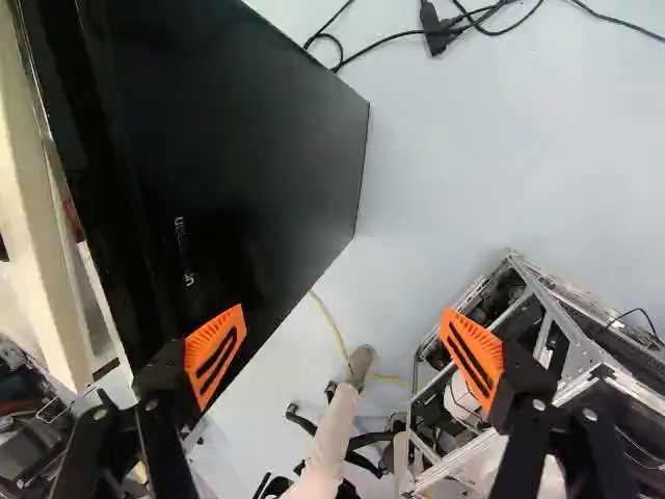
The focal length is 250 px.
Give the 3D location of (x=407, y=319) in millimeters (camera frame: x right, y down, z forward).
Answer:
(273, 252, 1042)

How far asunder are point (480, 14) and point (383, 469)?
1.99m

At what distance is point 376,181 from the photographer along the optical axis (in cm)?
87.1

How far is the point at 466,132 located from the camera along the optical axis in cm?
75.2

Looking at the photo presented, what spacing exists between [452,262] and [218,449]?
8.070ft

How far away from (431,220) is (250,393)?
5.022 ft

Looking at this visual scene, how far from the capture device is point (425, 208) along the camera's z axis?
861 millimetres

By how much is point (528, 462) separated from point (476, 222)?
0.86 meters

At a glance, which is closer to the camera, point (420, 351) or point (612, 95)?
point (612, 95)

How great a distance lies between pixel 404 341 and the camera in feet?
3.57

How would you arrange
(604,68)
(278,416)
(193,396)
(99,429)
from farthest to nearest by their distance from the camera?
(278,416) → (604,68) → (193,396) → (99,429)

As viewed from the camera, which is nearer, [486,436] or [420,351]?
[486,436]

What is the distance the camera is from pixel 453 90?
2.373 ft

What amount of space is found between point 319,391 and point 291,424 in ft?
1.45

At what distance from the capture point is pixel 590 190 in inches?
28.14

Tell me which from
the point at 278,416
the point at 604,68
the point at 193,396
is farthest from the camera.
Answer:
the point at 278,416

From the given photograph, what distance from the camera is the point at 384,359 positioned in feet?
3.80

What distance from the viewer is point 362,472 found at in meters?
1.60

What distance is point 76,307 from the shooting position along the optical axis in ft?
0.84

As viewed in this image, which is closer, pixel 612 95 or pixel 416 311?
pixel 612 95

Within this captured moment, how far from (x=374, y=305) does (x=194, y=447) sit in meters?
2.38

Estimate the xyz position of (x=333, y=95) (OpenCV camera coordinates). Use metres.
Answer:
(-0.020, -0.338, 0.511)

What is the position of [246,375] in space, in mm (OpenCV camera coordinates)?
(-593, 721, 1537)
